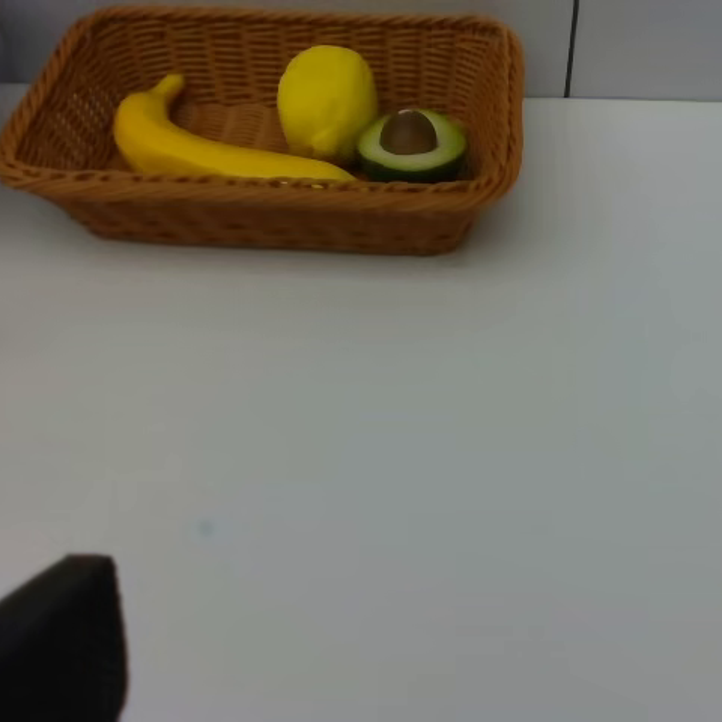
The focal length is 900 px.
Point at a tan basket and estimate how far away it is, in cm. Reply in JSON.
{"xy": [277, 218], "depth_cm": 51.7}
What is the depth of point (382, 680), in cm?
37.9
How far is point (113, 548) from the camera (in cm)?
42.0
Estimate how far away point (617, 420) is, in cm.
47.0
